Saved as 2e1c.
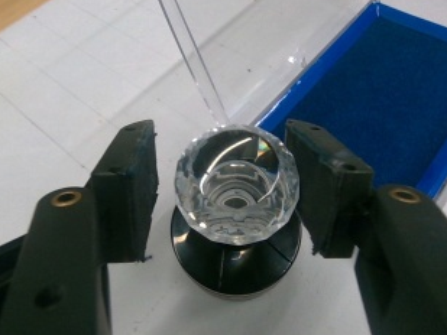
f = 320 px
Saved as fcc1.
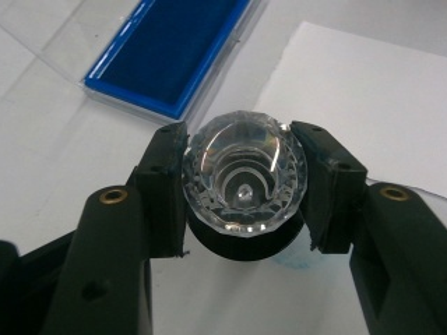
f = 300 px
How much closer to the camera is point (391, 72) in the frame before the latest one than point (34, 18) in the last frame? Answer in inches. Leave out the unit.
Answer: 4.2
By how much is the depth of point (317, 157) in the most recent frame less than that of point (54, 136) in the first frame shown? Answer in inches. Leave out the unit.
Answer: 3.7
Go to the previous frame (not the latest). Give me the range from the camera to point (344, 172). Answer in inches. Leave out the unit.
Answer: 3.1
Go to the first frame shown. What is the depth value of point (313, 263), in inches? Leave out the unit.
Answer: 5.5
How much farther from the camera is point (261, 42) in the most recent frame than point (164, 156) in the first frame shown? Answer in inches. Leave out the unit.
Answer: 2.3
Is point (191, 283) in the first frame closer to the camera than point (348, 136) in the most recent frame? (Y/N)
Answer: Y
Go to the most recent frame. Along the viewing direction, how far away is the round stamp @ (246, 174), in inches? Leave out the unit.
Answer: 3.7
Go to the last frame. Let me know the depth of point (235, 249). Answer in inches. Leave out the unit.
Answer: 4.2
